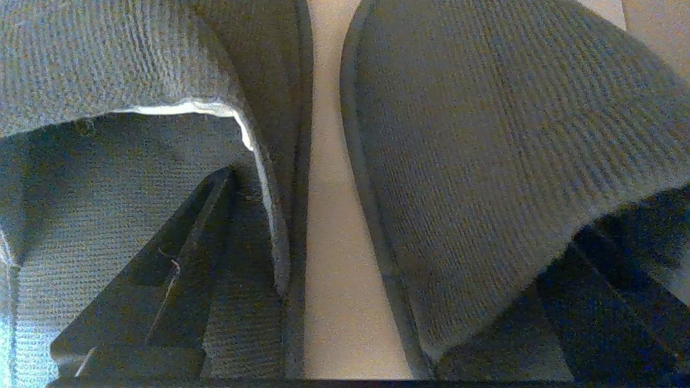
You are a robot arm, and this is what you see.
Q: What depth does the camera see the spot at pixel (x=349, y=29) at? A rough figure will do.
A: It's roughly 6 in from the lens.
